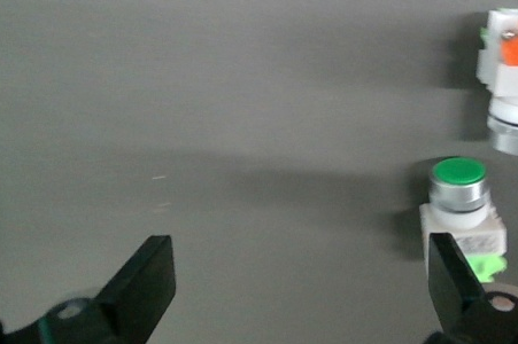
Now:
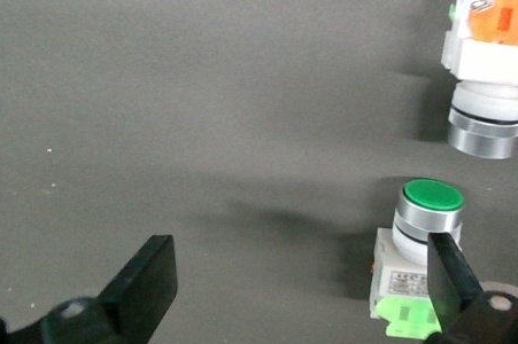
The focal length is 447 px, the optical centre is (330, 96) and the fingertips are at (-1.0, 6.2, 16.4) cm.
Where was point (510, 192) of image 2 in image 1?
out of view
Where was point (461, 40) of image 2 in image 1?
[495, 65]
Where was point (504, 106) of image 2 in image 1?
out of view
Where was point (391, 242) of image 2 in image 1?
[432, 216]
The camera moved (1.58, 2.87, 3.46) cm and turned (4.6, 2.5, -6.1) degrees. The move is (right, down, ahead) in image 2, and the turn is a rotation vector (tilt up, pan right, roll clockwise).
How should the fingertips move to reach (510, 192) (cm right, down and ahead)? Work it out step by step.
Match in image 1: out of view, so can't triangulate
Depth: about 19.9 cm
Right of the camera = (x - centre x) * depth / focal length = (510 - 330) * 19.9 / 447 = 8.0 cm
Down from the camera = (y - centre y) * depth / focal length = (192 - 96) * 19.9 / 447 = 4.3 cm
Offset = (right, down, depth) - fingertips = (8.0, 4.3, 19.9) - (-1.0, 6.2, 16.4) = (9.0, -1.9, 3.5) cm
Would the fingertips close on that exact spot? no
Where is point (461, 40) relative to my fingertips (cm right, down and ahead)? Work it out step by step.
Match in image 1: (495, 65)
Lens distortion: small
With the camera's turn undone = (495, 65) rotated by (-4.6, -2.5, 6.1) degrees = (473, 117)
Shift in y = 117 - 40 = 77 px
Pixels from centre = 117 - 96 = 21 px
Depth = (focal length * move down - pixels from centre * move ahead) / shift = (447 * 2.87 - 21 * 3.46) / 77 = (1282.89 - 72.66) / 77 = 1210.23 / 77 = 15.7 cm
Right of the camera = (x - centre x) * depth / focal length = (461 - 330) * 15.7 / 447 = 4.6 cm
Down from the camera = (y - centre y) * depth / focal length = (40 - 96) * 15.7 / 447 = -2.0 cm
Offset = (right, down, depth) - fingertips = (4.6, -2.0, 15.7) - (-1.0, 6.2, 16.4) = (5.6, -8.2, -0.7) cm
Would the fingertips close on that exact spot? no
